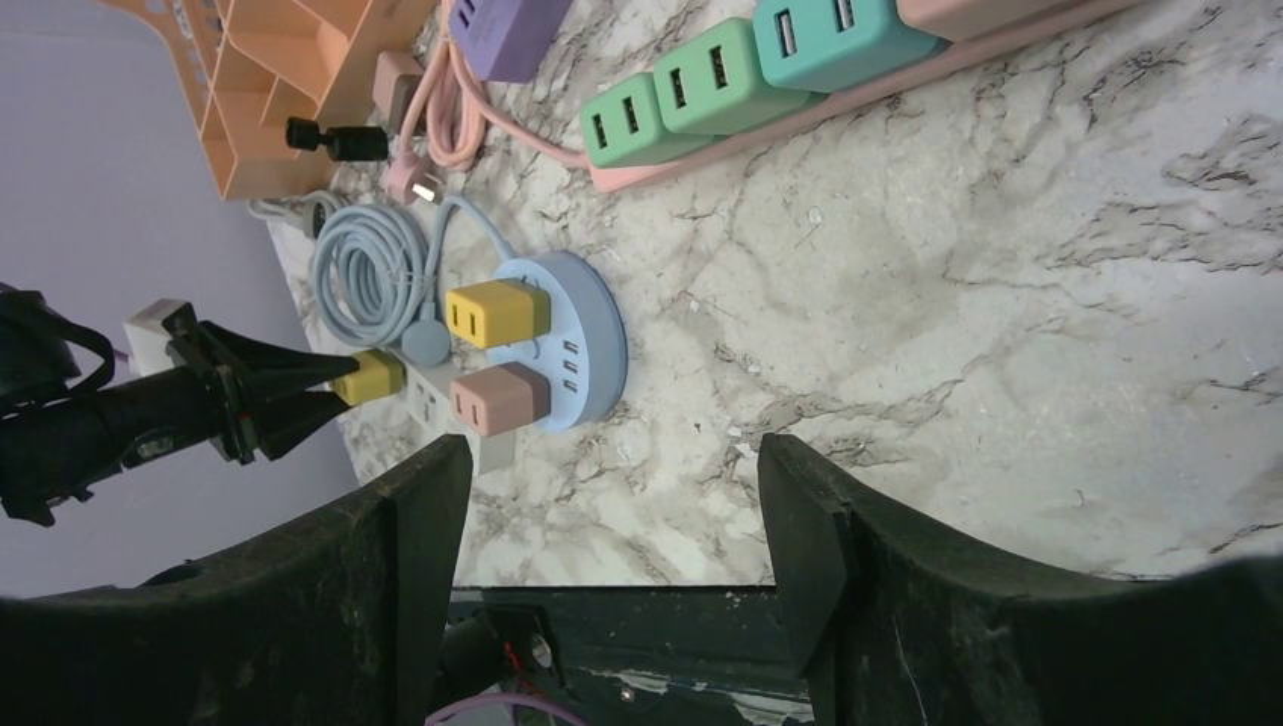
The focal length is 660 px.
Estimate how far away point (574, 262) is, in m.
0.380
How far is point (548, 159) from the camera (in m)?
0.389
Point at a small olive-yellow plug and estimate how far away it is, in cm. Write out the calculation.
Position in the image: (375, 381)
Edges: (332, 386), (403, 365)
Size in the image = √((403 - 332)² + (386 - 365)²) = 74 px
Physical size ≈ 5.4 cm
Depth = focal length × physical size / size in the image = 660 × 5.4 / 74 = 48.2 cm
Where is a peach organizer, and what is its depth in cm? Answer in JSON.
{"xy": [274, 56], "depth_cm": 48.8}
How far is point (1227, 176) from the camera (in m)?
0.181
